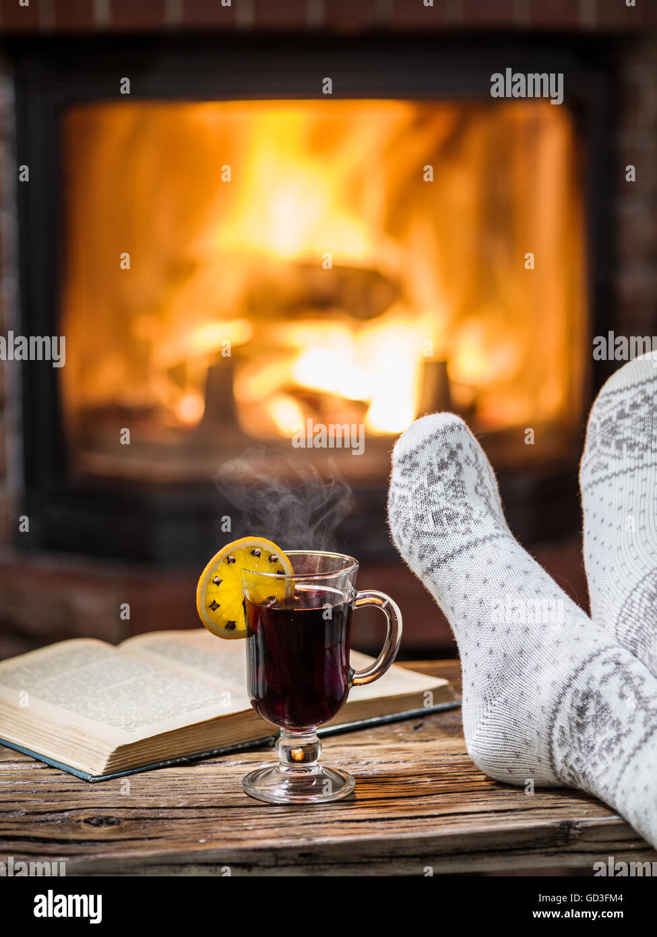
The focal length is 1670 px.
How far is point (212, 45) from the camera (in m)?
1.851
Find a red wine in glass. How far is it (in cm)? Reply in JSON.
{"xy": [299, 657], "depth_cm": 95.4}
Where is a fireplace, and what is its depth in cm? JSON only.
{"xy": [298, 276], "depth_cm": 192.0}
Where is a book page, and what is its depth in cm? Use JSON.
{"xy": [234, 665], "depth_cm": 114.3}
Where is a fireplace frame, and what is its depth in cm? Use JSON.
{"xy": [259, 76], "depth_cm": 185.8}
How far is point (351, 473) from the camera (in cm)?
191.3
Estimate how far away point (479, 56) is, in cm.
188.0
